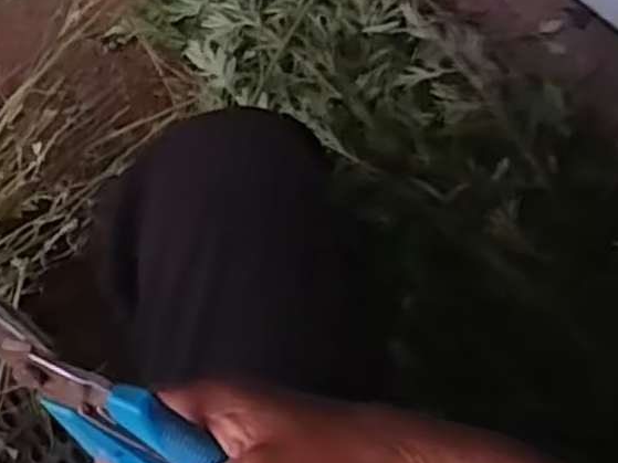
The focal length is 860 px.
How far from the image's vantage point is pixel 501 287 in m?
0.74

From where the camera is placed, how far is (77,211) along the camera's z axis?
70.9cm

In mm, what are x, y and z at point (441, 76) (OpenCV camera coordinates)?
(110, -137, 806)

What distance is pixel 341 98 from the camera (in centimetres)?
81.7

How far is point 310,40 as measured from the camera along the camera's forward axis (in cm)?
83.1

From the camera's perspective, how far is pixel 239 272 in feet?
1.58

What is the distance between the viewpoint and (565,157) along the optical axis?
80.1cm

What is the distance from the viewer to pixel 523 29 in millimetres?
920

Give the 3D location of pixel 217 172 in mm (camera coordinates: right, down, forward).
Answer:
(-54, -32, 474)

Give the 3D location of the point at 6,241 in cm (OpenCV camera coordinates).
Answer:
(-25.5, 0.9, 68.2)

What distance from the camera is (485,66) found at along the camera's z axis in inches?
31.48

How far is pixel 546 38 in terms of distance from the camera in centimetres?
94.4
